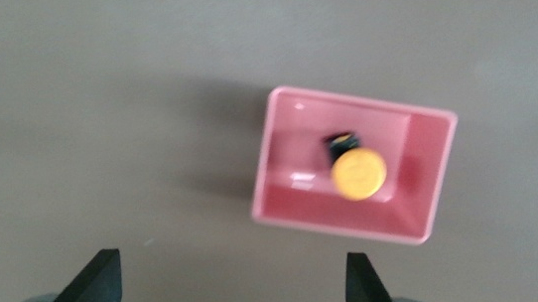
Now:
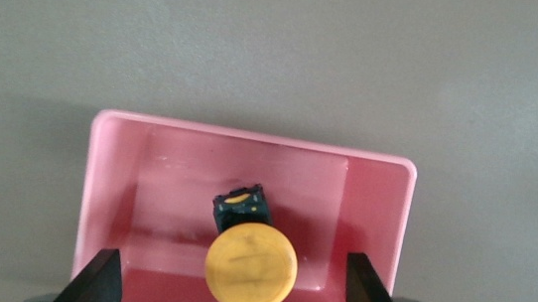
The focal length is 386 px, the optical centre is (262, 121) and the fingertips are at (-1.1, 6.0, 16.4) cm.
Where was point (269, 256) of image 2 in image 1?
[370, 166]
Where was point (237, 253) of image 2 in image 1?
[353, 164]
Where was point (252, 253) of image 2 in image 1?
[360, 164]
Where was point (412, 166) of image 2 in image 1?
[454, 117]
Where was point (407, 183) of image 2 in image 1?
[450, 128]
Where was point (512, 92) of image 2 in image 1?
[528, 68]
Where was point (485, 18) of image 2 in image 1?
[510, 16]
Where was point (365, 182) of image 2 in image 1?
[421, 129]
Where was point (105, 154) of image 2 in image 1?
[274, 113]
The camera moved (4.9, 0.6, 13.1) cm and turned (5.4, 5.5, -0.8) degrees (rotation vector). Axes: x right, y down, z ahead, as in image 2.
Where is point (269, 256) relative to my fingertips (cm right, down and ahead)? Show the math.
Same point in image 1: (370, 166)
Lens distortion: small
Corrected for the turn = (370, 166) rotated by (-5.4, -5.5, 0.8) degrees = (331, 203)
Disparity in x = 331 - 269 = 62 px
Pixels from centre = 331 - 262 = 69 px
Depth = (focal length × move right - pixels from centre × move ahead) / disparity = (386 × 4.9 - 69 × 13.1) / 62 = (1891.4 - 903.9) / 62 = 987.5 / 62 = 15.9 cm
Right of the camera = (x - centre x) × depth / focal length = (269 - 262) × 15.9 / 386 = 0.3 cm
Down from the camera = (y - centre y) × depth / focal length = (256 - 121) × 15.9 / 386 = 5.6 cm
From the fingertips = (right, down, depth) - fingertips = (0.3, 5.6, 15.9) - (-1.1, 6.0, 16.4) = (1.4, -0.4, -0.5) cm
If I closed now, would that point be between the fingertips? yes
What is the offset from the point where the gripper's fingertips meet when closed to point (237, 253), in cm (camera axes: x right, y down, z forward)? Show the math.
Same point in image 1: (353, 164)
Lens distortion: small
Corrected for the turn = (353, 164) rotated by (-5.4, -5.5, 0.8) degrees = (315, 201)
Disparity in x = 315 - 237 = 78 px
Pixels from centre = 315 - 262 = 53 px
Depth = (focal length × move right - pixels from centre × move ahead) / disparity = (386 × 4.9 - 53 × 13.1) / 78 = (1891.4 - 694.3) / 78 = 1197.1 / 78 = 15.3 cm
Right of the camera = (x - centre x) × depth / focal length = (237 - 262) × 15.3 / 386 = -1.0 cm
Down from the camera = (y - centre y) × depth / focal length = (253 - 121) × 15.3 / 386 = 5.2 cm
From the fingertips = (right, down, depth) - fingertips = (-1.0, 5.2, 15.3) - (-1.1, 6.0, 16.4) = (0.1, -0.8, -1.1) cm
If I closed now, would that point be between the fingertips? yes
